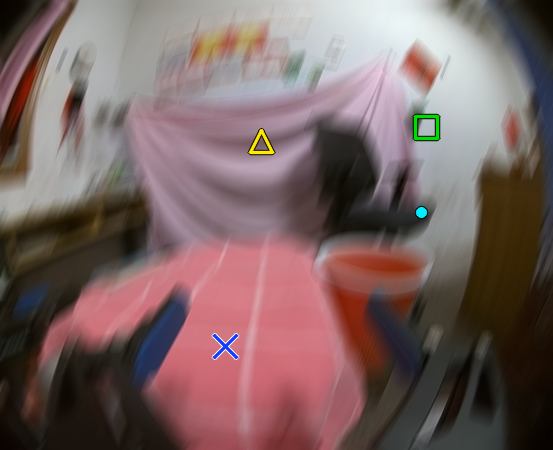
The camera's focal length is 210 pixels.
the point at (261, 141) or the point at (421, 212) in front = point at (421, 212)
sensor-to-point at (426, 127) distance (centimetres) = 114
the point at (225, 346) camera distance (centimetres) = 20
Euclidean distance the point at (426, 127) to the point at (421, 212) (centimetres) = 91
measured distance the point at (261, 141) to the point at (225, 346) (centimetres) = 116
